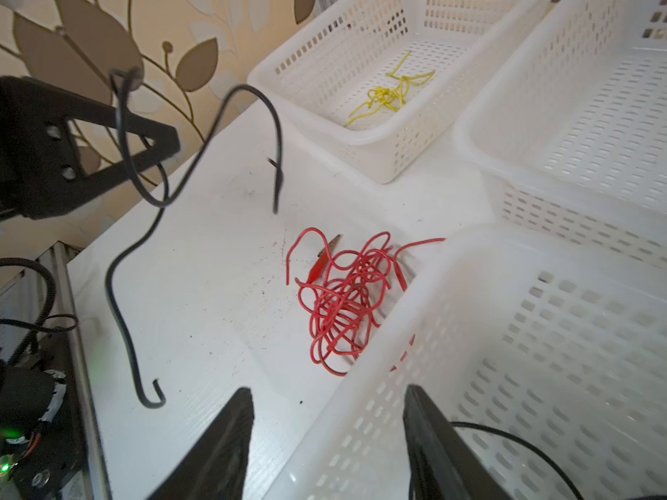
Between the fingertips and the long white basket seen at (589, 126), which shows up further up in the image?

the long white basket seen at (589, 126)

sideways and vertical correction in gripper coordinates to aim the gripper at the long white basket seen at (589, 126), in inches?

right 11.0 and up 2.3

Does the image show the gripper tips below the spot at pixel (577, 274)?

yes

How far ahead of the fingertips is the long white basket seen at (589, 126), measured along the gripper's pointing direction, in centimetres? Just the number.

25.3

